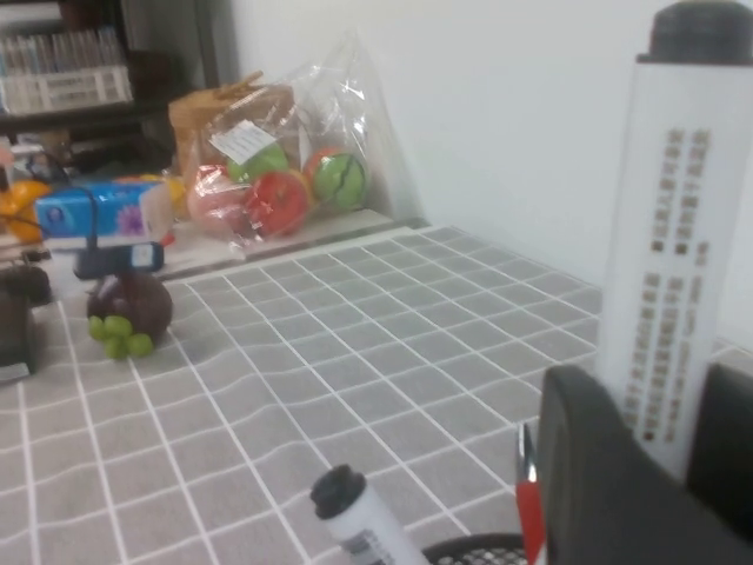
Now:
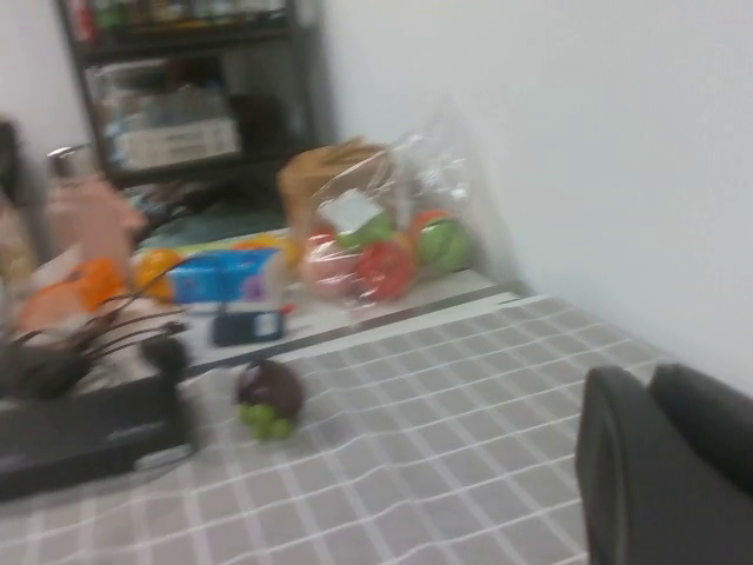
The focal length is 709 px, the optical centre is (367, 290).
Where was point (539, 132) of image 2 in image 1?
[434, 50]
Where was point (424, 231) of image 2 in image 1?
[319, 164]
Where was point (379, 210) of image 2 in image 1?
[271, 140]
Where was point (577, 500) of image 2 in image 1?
[458, 395]
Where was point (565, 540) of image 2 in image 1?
[441, 432]
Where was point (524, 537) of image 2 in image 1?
[397, 431]
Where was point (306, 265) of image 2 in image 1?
[192, 198]
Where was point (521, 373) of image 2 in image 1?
[411, 290]
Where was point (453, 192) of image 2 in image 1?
[352, 127]
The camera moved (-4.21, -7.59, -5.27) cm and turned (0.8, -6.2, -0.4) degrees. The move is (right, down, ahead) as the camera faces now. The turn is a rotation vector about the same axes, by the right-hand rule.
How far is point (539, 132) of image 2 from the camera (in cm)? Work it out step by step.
Same point in image 1: (434, 50)
Lens distortion: small
Without the rotation = (434, 50) rotated by (-0.8, 6.2, 0.4) degrees = (514, 58)
Parallax in y = 58 - 132 = -74 px
Pixels from centre = 58 - 290 = -232 px
Depth = (focal length * move down - pixels from centre * move ahead) / parallax = (709 * (-7.59) - (-232) * (-5.27)) / (-74) = (-5381.31 - 1222.64) / (-74) = -6603.95 / (-74) = 89.2 cm
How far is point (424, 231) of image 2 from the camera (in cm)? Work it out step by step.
Same point in image 1: (319, 164)
Lens distortion: small
Without the rotation = (319, 164) rotated by (-0.8, 6.2, 0.4) degrees = (397, 174)
Parallax in y = 174 - 231 = -57 px
Pixels from centre = 174 - 290 = -116 px
Depth = (focal length * move down - pixels from centre * move ahead) / parallax = (709 * (-7.59) - (-116) * (-5.27)) / (-57) = (-5381.31 - 611.32) / (-57) = -5992.63 / (-57) = 105.1 cm
